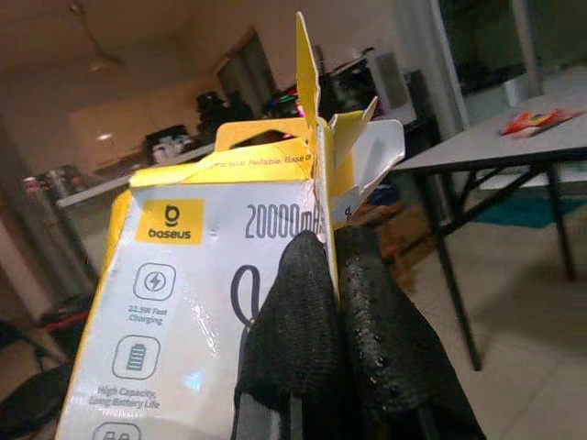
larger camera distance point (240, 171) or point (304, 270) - point (240, 171)
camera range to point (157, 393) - 11cm
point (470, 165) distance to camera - 89cm
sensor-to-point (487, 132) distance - 104cm
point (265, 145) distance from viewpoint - 14cm
